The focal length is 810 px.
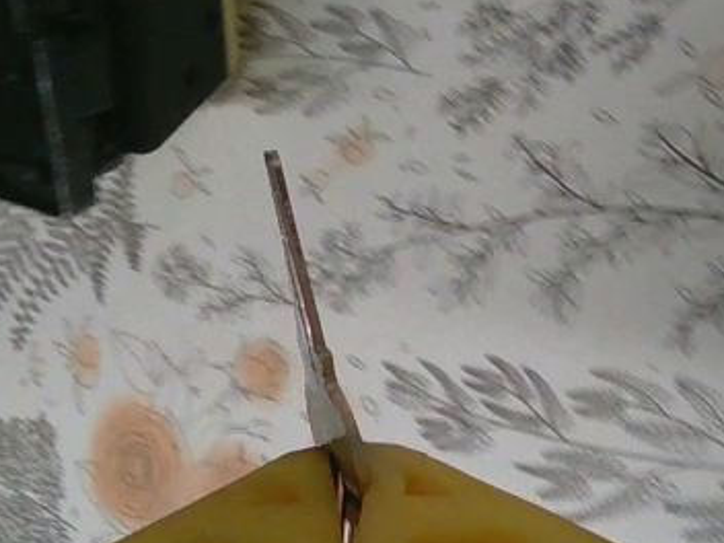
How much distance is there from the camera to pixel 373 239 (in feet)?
0.728

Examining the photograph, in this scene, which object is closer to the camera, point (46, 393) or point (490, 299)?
point (490, 299)

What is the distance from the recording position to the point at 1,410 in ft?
0.962

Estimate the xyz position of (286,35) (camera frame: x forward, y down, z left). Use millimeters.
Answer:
(240, -72, 23)

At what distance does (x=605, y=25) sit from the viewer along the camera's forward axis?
0.633 ft

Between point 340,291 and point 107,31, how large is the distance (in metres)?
0.093

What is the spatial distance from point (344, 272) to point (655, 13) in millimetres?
104

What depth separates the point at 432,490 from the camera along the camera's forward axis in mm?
82

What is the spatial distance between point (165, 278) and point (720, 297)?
0.162 m

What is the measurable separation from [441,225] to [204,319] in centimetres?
8.3

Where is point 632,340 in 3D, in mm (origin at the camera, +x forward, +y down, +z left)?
(188, 15, -62)

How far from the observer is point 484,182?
8.13 inches

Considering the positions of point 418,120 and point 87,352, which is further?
point 87,352

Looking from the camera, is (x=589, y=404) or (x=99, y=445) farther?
(x=99, y=445)

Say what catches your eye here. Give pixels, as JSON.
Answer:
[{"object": "key", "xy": [305, 293]}]

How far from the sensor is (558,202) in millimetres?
197

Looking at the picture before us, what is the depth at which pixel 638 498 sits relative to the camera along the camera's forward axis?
0.186 meters

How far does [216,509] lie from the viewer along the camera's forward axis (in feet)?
0.257
